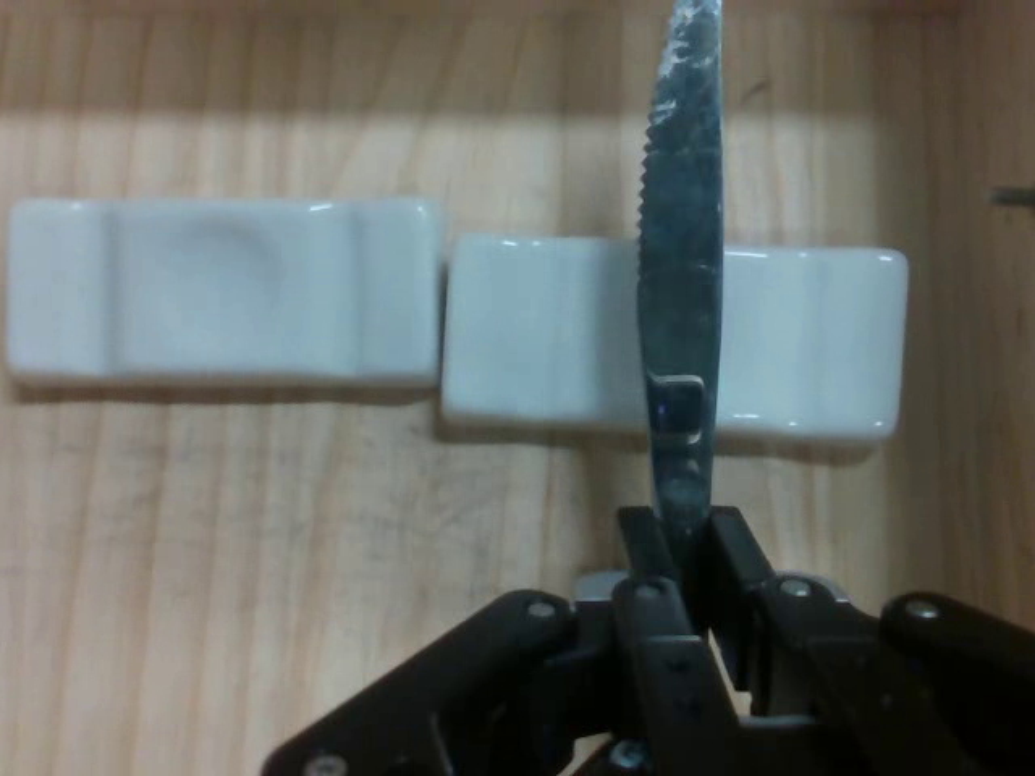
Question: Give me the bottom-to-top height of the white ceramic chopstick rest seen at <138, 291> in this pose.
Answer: Around 22 millimetres.

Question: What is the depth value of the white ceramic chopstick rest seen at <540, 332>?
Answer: Around 232 millimetres.

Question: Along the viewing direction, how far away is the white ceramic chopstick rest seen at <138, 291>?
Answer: Around 242 millimetres.

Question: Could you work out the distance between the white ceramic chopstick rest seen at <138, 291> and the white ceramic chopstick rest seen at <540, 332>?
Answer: Around 100 millimetres.

